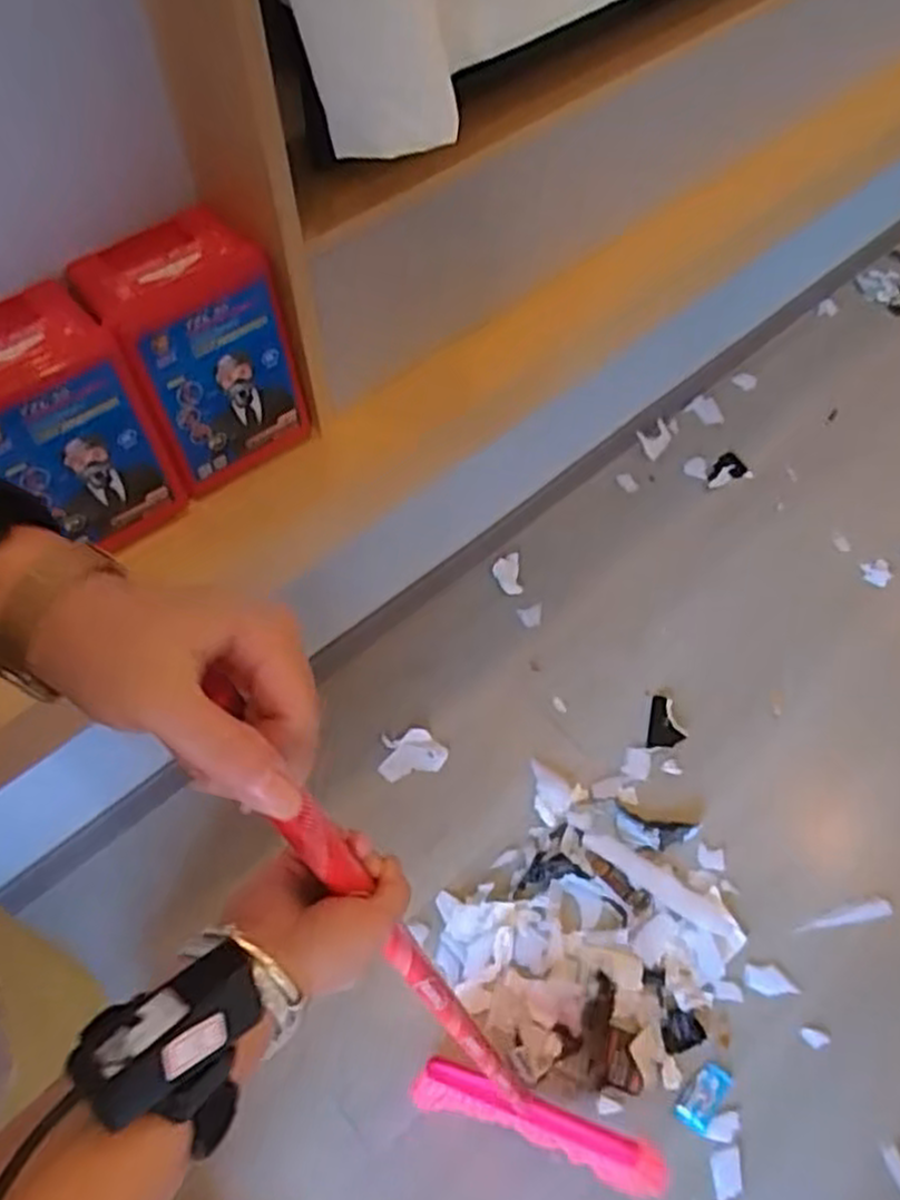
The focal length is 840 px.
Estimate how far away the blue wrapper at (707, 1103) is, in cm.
116.4
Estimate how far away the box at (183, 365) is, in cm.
71.6
